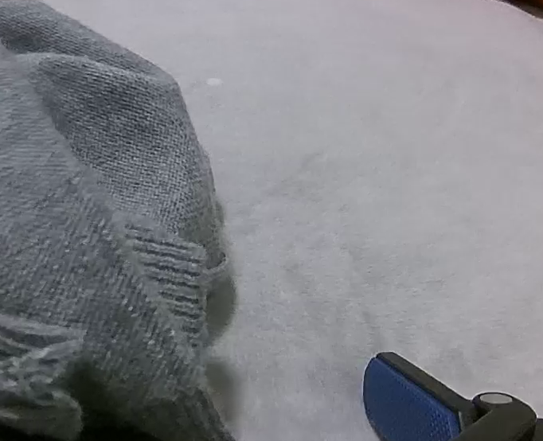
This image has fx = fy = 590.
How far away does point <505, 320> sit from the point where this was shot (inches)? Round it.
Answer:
roughly 7 in
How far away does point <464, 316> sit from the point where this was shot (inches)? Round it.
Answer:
roughly 7 in
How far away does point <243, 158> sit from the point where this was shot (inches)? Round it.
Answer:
roughly 9 in
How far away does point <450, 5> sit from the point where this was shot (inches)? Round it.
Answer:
roughly 17 in
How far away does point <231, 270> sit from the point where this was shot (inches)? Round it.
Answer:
roughly 7 in
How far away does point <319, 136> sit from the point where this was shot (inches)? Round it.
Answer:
roughly 10 in
